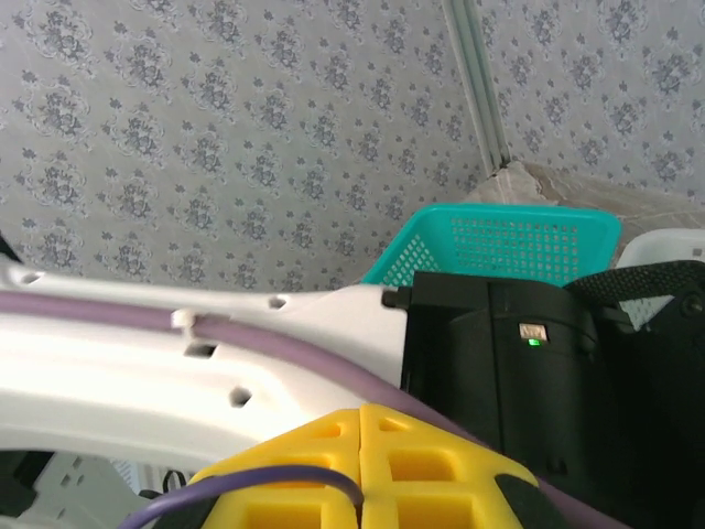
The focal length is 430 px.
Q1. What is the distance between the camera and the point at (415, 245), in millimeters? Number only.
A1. 605

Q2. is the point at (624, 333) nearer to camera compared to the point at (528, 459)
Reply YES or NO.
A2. NO.

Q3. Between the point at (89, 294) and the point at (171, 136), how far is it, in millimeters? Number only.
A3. 494

